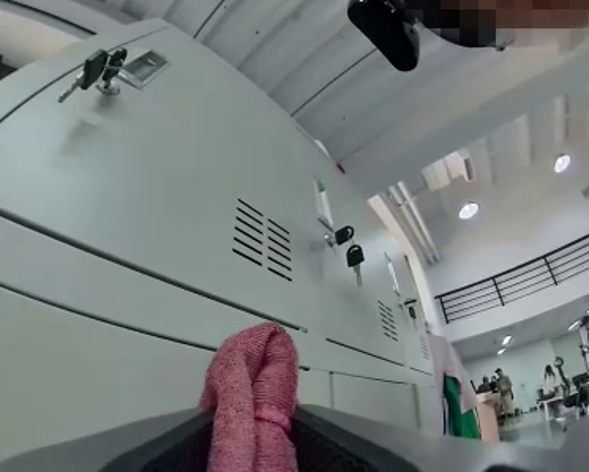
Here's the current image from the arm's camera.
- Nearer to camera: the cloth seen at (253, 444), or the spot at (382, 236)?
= cloth seen at (253, 444)
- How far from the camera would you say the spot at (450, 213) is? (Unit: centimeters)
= 542.2
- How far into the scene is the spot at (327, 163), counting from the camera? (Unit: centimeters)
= 53.0
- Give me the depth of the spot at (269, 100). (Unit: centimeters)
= 44.9
